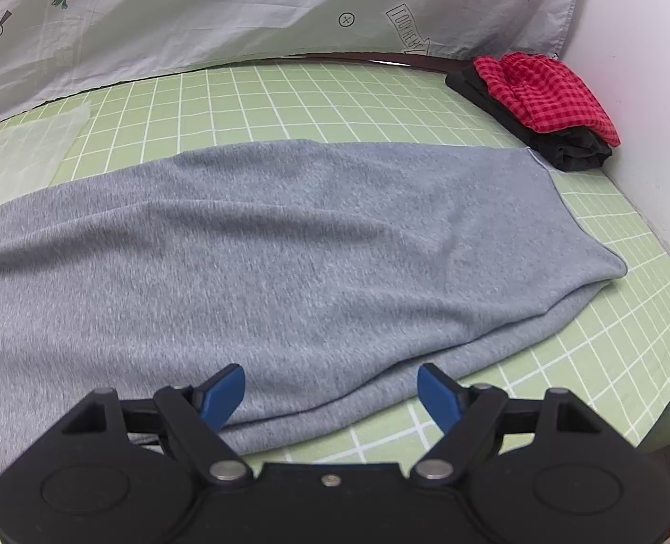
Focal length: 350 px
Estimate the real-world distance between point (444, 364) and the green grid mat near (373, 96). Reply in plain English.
The direct distance between point (444, 364) and the green grid mat near (373, 96) works out to 16.1 inches.

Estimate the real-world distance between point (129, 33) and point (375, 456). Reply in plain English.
The direct distance between point (129, 33) and point (375, 456) works out to 24.2 inches.

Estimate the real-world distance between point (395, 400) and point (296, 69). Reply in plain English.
The direct distance between point (395, 400) and point (296, 69) works out to 20.3 inches.

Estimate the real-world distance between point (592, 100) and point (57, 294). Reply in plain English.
The direct distance between point (592, 100) and point (57, 294) works out to 31.0 inches.

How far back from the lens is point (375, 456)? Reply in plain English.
The estimated depth of point (375, 456) from the camera is 7.0 inches.

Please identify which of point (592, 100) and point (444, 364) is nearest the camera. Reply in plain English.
Between point (592, 100) and point (444, 364), the one that comes first in depth is point (444, 364).

